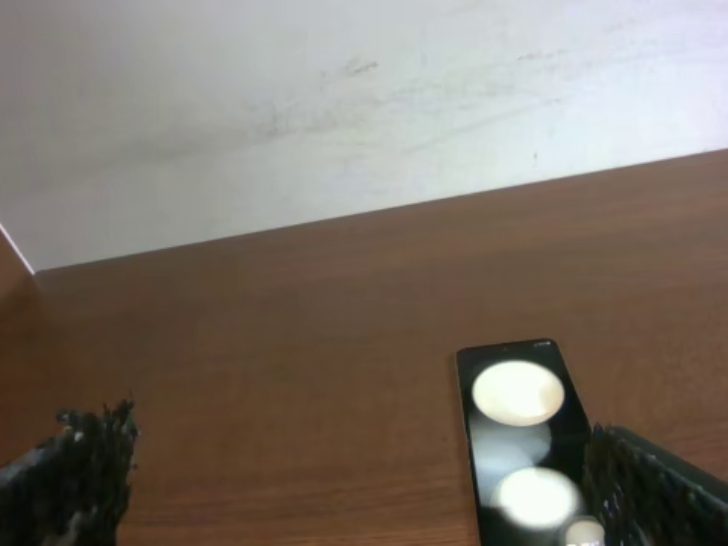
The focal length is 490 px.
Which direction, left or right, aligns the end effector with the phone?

Right, judging by the image.

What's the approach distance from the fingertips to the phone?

146 mm from the fingertips.

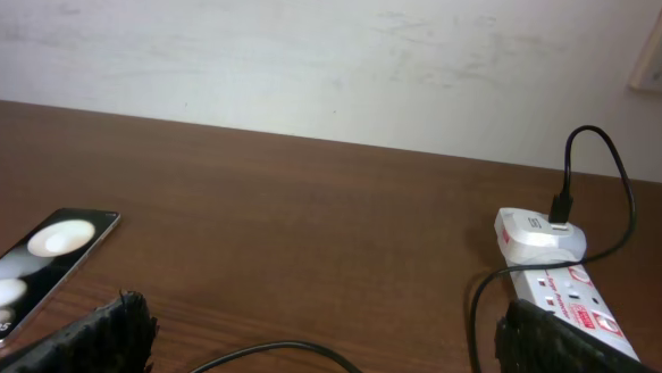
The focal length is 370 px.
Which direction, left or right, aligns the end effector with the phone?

Left, judging by the image.

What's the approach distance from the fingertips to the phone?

168 mm from the fingertips.

